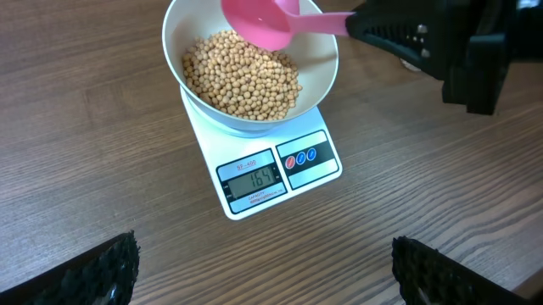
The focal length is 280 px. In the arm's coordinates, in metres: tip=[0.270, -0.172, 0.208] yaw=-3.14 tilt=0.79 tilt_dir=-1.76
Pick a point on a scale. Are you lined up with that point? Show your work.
Scale: at (276, 173)
Where the gripper would land if lowered straight down: (231, 243)
Error right in the image ≈ 0.045 m
Error up in the image ≈ 0.078 m
Image right, in the arm's axes = (cos(yaw), sin(yaw)) = (cos(-3.14), sin(-3.14)) = (-1.000, -0.002)
Image up, in the arm's axes = (-sin(yaw), cos(yaw)) = (0.002, -1.000)
Move = error right × image right + error up × image up = 0.045 × (-1.000, -0.002) + 0.078 × (0.002, -1.000) = (-0.045, -0.078) m
Target = tip + move = (0.270, -0.172) + (-0.045, -0.078) = (0.225, -0.250) m
Length of the move = √((-0.045)² + (-0.078)²) = 0.090 m
Lined up (within 0.02 m)? 0.090 ≥ 0.02, so no
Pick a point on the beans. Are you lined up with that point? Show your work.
Beans: at (242, 76)
Where the gripper would land if lowered straight down: (231, 243)
Error right in the image ≈ -0.002 m
Error up in the image ≈ 0.174 m
Image right, in the arm's axes = (cos(yaw), sin(yaw)) = (cos(-3.14), sin(-3.14)) = (-1.000, -0.002)
Image up, in the arm's axes = (-sin(yaw), cos(yaw)) = (0.002, -1.000)
Move = error right × image right + error up × image up = -0.002 × (-1.000, -0.002) + 0.174 × (0.002, -1.000) = (0.002, -0.174) m
Target = tip + move = (0.270, -0.172) + (0.002, -0.174) = (0.272, -0.346) m
Length of the move = √(0.002² + (-0.174)²) = 0.174 m
Lined up (within 0.02 m)? 0.174 ≥ 0.02, so no
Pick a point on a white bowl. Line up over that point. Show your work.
White bowl: at (327, 72)
Where the gripper would land if lowered straight down: (231, 243)
Error right in the image ≈ 0.082 m
Error up in the image ≈ 0.169 m
Image right, in the arm's axes = (cos(yaw), sin(yaw)) = (cos(-3.14), sin(-3.14)) = (-1.000, -0.002)
Image up, in the arm's axes = (-sin(yaw), cos(yaw)) = (0.002, -1.000)
Move = error right × image right + error up × image up = 0.082 × (-1.000, -0.002) + 0.169 × (0.002, -1.000) = (-0.082, -0.169) m
Target = tip + move = (0.270, -0.172) + (-0.082, -0.169) = (0.188, -0.341) m
Length of the move = √((-0.082)² + (-0.169)²) = 0.188 m
Lined up before moving (within 0.02 m)? 0.188 ≥ 0.02, so no
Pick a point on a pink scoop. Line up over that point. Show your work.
Pink scoop: at (258, 20)
Where the gripper would land if lowered straight down: (231, 243)
Error right in the image ≈ 0.006 m
Error up in the image ≈ 0.201 m
Image right, in the arm's axes = (cos(yaw), sin(yaw)) = (cos(-3.14), sin(-3.14)) = (-1.000, -0.002)
Image up, in the arm's axes = (-sin(yaw), cos(yaw)) = (0.002, -1.000)
Move = error right × image right + error up × image up = 0.006 × (-1.000, -0.002) + 0.201 × (0.002, -1.000) = (-0.006, -0.201) m
Target = tip + move = (0.270, -0.172) + (-0.006, -0.201) = (0.264, -0.373) m
Length of the move = √((-0.006)² + (-0.201)²) = 0.201 m
Lined up before moving (within 0.02 m)? 0.201 ≥ 0.02, so no
